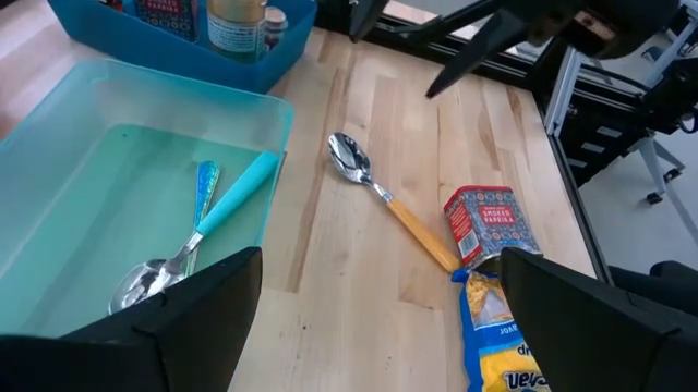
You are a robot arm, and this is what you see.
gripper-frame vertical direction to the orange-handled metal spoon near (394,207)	Down.
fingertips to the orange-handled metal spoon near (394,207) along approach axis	0.243m.
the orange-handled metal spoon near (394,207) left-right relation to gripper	Right.
